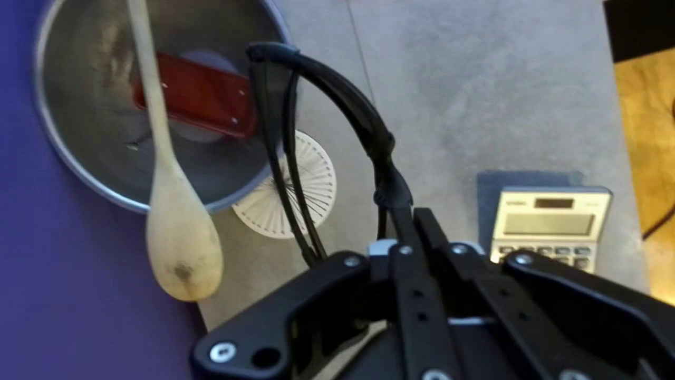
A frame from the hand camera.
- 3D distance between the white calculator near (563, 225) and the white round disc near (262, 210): 28 cm
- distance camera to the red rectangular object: 32 cm
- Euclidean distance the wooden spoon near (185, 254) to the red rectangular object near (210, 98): 13 cm
